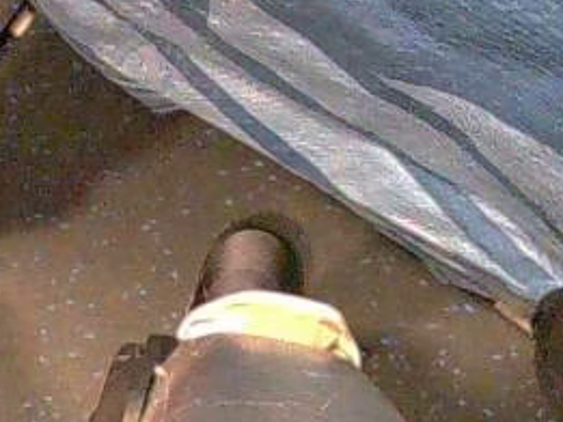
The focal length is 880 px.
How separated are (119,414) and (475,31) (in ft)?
0.46

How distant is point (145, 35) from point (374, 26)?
12.1 centimetres

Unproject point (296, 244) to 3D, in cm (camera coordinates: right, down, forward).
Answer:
(0.9, 2.2, 59.6)

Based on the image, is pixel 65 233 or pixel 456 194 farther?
pixel 65 233

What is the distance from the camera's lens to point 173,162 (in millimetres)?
591

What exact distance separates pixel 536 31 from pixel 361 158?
146mm

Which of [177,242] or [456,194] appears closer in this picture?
[456,194]

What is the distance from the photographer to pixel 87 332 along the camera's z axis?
60.6 centimetres

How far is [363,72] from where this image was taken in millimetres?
217

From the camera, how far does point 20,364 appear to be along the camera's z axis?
612mm

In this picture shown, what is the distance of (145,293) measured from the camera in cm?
60.0

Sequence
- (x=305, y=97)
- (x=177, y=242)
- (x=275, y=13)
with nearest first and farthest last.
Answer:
(x=275, y=13)
(x=305, y=97)
(x=177, y=242)

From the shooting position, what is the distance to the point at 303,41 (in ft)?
0.71

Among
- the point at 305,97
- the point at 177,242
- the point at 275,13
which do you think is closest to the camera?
the point at 275,13

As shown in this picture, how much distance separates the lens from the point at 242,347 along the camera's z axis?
0.664ft

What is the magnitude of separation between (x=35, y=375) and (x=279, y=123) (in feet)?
1.25

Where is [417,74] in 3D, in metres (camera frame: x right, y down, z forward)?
(0.030, -0.031, 0.203)

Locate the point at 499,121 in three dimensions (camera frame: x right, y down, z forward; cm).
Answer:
(4.8, -2.0, 20.7)

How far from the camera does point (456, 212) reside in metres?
0.31

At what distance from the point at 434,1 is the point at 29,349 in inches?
20.08

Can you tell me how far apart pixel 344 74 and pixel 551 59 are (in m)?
0.07

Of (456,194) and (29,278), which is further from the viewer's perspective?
(29,278)

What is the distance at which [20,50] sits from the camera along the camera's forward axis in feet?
1.93
